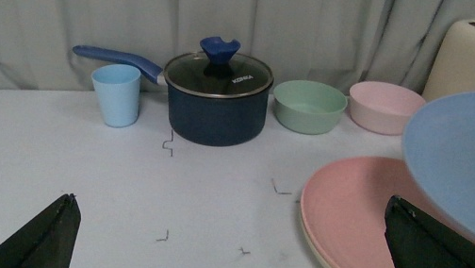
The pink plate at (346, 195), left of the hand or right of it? right
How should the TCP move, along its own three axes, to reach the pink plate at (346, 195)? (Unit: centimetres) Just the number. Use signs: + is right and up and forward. (18.2, -24.1, 27.1)
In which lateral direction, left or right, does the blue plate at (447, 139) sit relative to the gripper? right
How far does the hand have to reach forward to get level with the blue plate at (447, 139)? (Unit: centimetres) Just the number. 27.1
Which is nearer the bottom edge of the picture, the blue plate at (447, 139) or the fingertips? the fingertips
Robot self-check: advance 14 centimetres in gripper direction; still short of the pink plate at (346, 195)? yes
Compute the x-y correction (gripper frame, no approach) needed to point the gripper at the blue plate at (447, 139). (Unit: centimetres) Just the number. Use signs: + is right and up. (27.9, -15.9)
